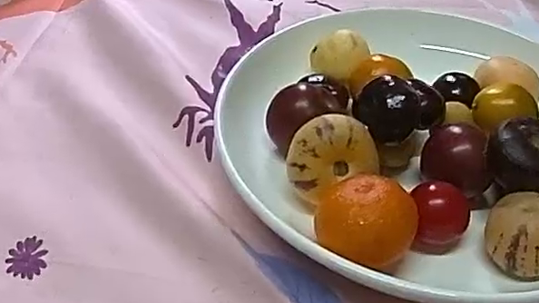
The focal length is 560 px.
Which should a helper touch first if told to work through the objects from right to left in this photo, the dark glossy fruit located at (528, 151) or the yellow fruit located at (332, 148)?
the dark glossy fruit

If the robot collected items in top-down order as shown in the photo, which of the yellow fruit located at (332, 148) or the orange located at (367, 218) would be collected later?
the orange

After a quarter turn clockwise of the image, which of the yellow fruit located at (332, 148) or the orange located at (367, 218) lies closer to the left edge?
the orange

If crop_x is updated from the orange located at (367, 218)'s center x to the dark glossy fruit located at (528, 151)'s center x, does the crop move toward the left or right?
right

